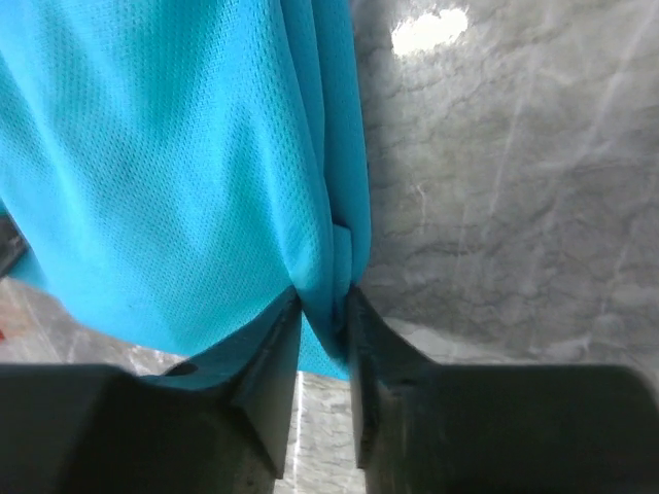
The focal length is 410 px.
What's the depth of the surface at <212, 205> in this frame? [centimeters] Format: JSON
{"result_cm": 14.0}
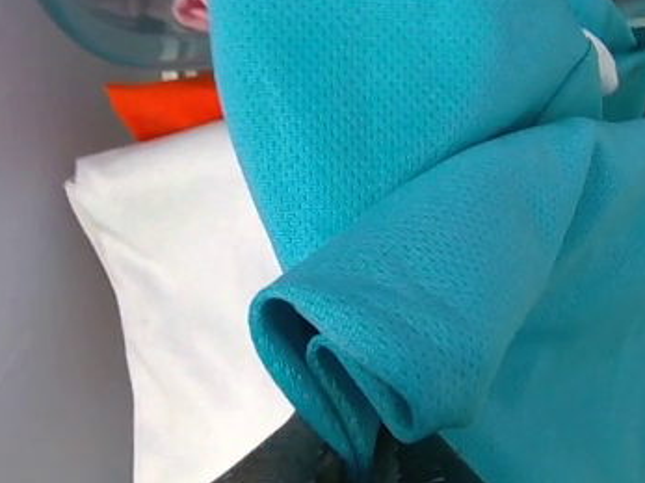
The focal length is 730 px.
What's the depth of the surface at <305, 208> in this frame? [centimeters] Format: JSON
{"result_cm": 12.8}
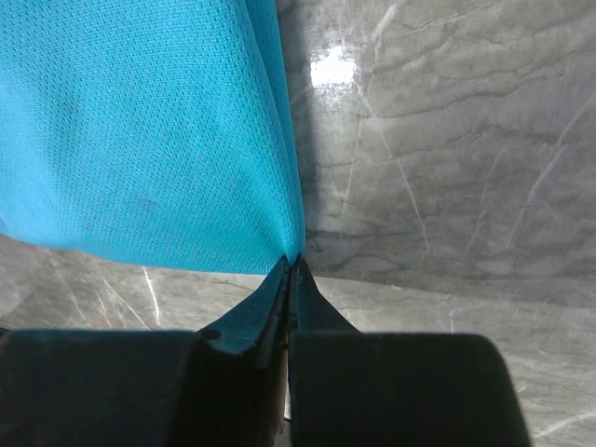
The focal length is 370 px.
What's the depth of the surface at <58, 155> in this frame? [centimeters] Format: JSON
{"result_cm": 13.3}
